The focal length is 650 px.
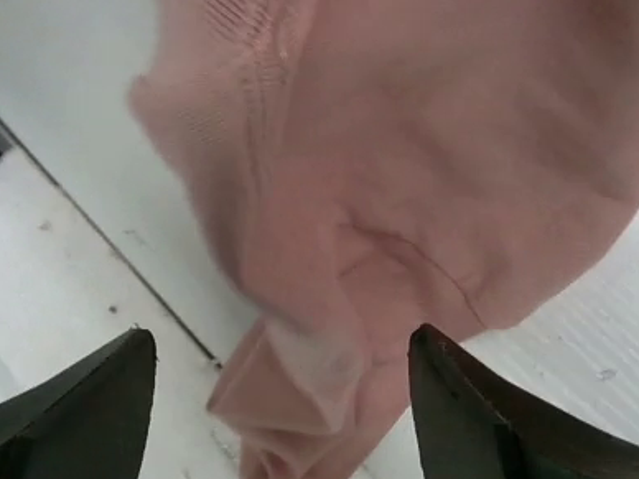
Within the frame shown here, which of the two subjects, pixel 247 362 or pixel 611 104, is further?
pixel 247 362

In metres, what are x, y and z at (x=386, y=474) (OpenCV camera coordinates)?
(0.029, 0.103, 0.282)

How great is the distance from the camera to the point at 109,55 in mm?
343

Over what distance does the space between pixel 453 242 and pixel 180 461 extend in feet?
0.546

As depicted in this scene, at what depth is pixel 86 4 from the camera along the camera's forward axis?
35.0cm

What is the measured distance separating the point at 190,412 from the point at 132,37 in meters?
0.195

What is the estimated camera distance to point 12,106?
0.358 m

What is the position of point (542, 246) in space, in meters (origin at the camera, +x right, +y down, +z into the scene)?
(0.090, 0.003, 0.265)

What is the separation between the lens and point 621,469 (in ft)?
0.225

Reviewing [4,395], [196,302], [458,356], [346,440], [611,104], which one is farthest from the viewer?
[4,395]

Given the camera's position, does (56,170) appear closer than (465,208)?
No

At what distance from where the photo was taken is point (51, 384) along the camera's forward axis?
107mm

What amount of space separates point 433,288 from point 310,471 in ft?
0.316

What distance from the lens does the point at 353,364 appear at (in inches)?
10.27

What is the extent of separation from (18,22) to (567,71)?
291 millimetres

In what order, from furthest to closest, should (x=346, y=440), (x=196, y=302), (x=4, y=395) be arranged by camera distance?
(x=4, y=395)
(x=196, y=302)
(x=346, y=440)

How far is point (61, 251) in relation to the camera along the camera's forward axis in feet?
1.115

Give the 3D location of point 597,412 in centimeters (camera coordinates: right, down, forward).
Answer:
(11.1, 6.9, 26.1)

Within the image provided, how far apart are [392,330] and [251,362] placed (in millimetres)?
65

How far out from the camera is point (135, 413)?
13.0cm

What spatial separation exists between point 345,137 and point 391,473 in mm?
146

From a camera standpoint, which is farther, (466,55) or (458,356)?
(466,55)

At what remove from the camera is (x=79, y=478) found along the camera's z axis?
0.321 feet
